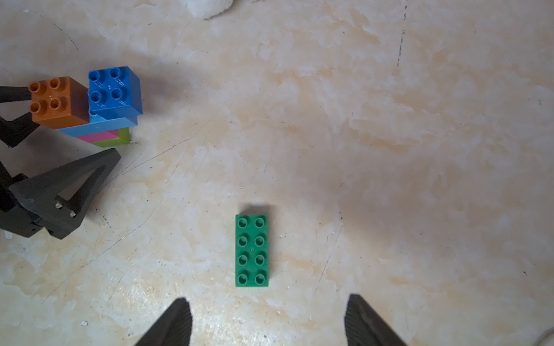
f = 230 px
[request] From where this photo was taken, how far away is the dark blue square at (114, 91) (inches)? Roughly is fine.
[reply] I'd estimate 7in.
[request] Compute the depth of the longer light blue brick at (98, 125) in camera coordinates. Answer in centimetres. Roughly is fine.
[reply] Around 20cm.
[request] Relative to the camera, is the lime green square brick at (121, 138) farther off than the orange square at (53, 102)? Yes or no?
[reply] yes
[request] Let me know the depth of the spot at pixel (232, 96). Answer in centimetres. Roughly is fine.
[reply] 27cm, roughly.
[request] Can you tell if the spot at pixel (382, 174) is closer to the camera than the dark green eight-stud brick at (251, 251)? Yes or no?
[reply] no
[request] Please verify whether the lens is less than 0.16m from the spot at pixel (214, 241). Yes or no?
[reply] no
